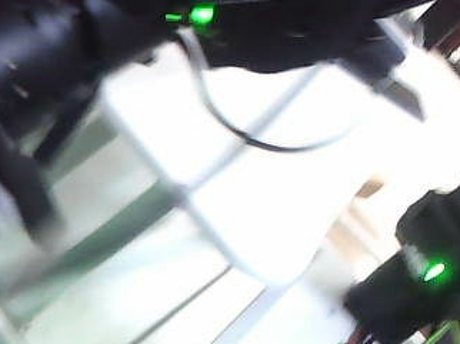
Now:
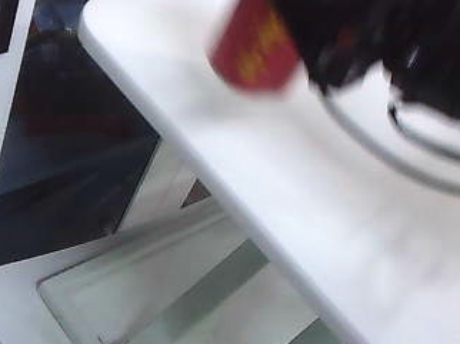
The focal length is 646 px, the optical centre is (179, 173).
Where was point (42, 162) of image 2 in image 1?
out of view
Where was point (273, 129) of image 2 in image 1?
hidden
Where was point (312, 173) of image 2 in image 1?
hidden
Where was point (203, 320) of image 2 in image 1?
hidden
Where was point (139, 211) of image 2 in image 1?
out of view
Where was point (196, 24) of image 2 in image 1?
out of view
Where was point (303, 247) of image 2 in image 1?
[116, 93]
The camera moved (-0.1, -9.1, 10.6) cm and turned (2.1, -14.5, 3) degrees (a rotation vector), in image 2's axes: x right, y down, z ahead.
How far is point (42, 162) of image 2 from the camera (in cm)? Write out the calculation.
Match in image 1: out of view, so can't triangulate
Depth ≈ 71.7 cm
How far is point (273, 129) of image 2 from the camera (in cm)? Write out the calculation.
Match in image 1: hidden, so can't triangulate
Depth ≈ 47.6 cm
